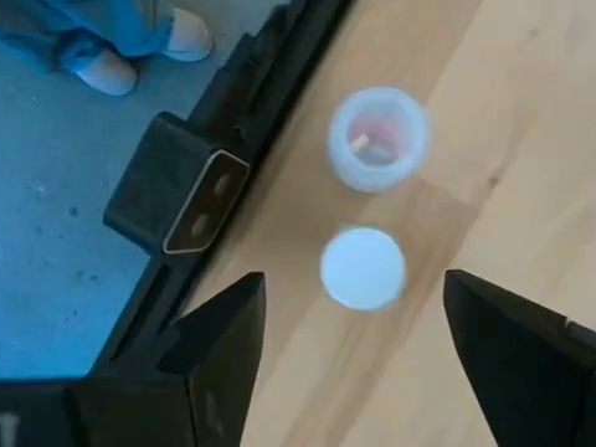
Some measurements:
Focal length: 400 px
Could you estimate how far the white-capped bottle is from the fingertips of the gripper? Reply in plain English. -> Looks like 22 millimeters.
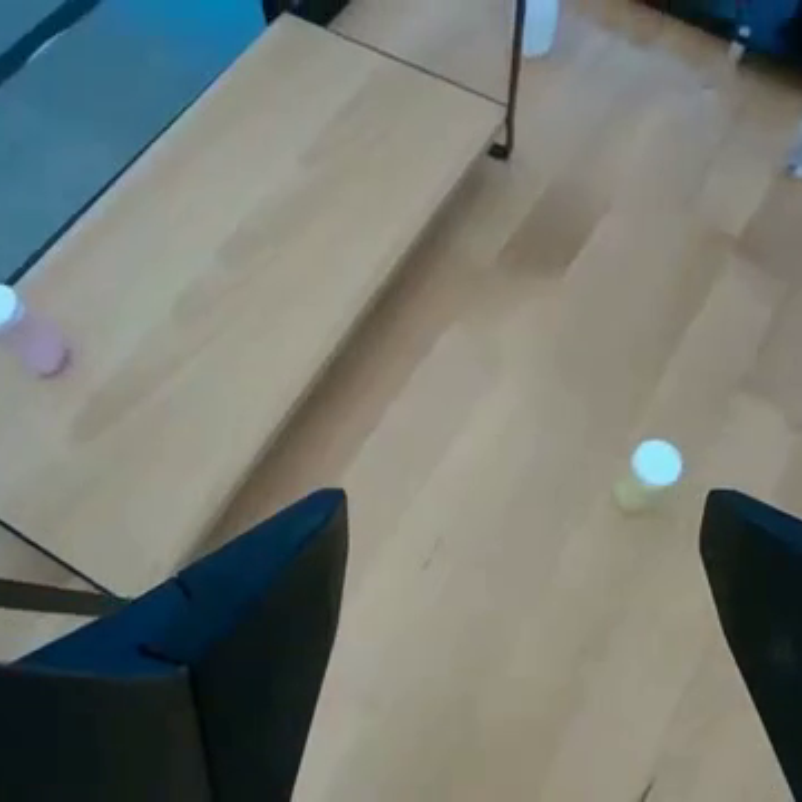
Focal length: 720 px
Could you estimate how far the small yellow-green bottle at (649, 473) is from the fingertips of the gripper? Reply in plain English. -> Looks like 299 millimeters.
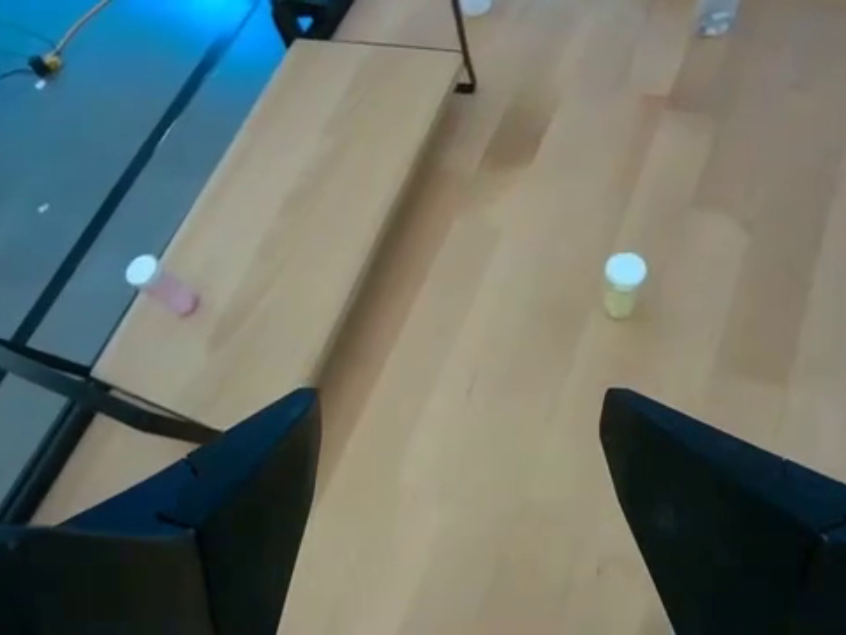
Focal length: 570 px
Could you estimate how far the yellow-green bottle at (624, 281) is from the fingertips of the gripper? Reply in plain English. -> Looks like 318 millimeters.
